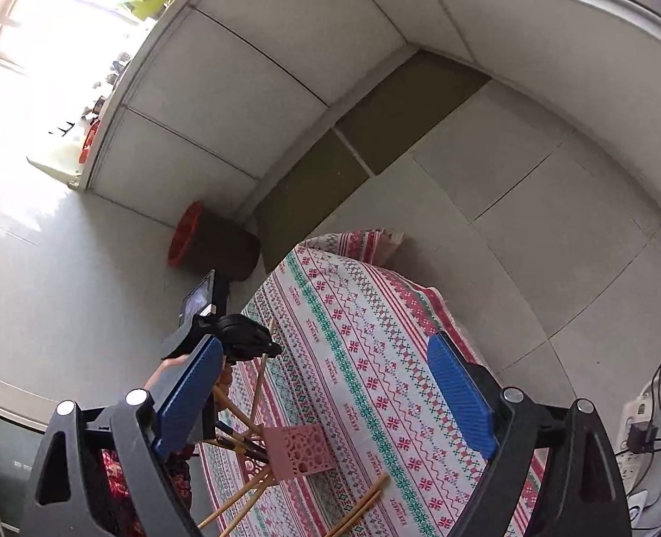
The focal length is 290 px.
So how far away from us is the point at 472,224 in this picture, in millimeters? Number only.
551

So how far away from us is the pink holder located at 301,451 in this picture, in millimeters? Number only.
294

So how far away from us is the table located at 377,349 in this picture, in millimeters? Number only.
331

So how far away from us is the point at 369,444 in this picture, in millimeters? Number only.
291

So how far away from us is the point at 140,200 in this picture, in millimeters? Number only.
939

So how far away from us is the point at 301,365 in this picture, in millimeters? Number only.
405

